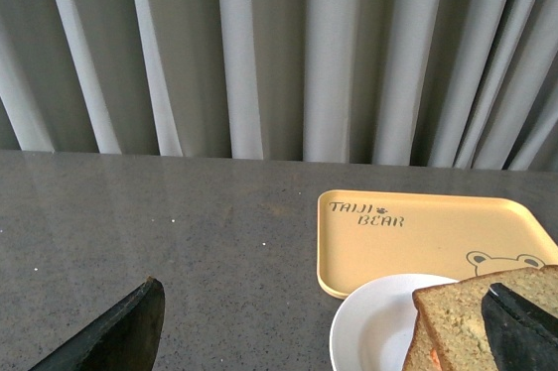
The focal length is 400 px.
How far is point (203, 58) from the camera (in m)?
0.649
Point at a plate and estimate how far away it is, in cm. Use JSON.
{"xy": [371, 327], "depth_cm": 37.9}
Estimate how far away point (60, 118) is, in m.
0.738
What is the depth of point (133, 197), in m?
0.619
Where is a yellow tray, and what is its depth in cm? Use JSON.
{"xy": [374, 234], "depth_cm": 52.9}
